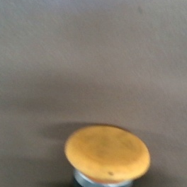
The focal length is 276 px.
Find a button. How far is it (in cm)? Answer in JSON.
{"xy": [107, 158], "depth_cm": 11.9}
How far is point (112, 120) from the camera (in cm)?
13.9
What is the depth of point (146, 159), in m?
0.125
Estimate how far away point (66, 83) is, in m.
0.131
